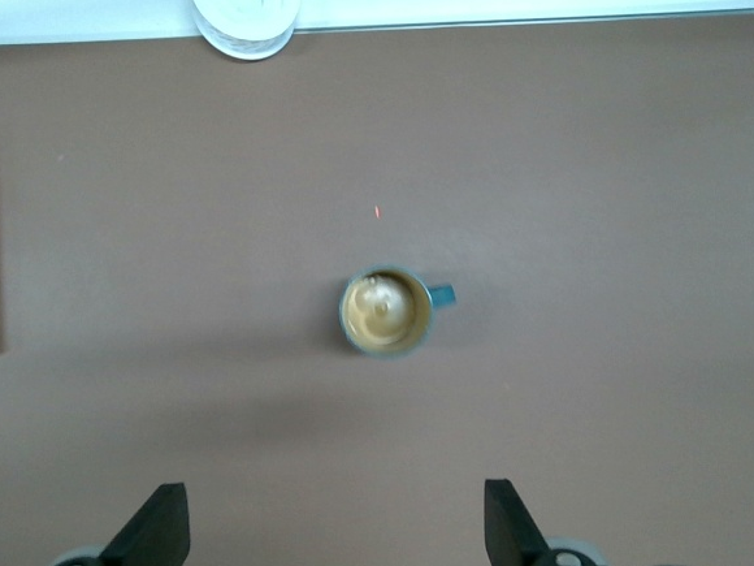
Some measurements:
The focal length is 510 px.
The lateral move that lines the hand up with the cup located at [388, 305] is 3.4 cm right.
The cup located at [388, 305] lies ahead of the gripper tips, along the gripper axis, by 37.4 cm.
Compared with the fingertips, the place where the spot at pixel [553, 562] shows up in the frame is lower.
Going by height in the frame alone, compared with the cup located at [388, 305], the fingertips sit lower.
